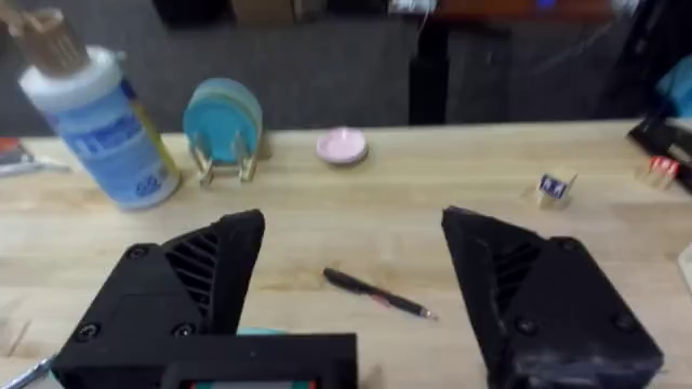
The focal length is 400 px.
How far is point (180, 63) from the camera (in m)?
2.80
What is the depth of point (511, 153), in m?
0.61
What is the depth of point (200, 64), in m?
2.75
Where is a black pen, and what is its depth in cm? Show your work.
Position in the image: (340, 280)
Edge pixels: (323, 273), (436, 319)
Apparent size = √((436 − 323)² + (319 − 273)²) = 122 px
Physical size ≈ 14.3 cm
Distance from the camera = focal length × physical size ÷ apparent size = 400 × 14.3 ÷ 122 = 46.9 cm
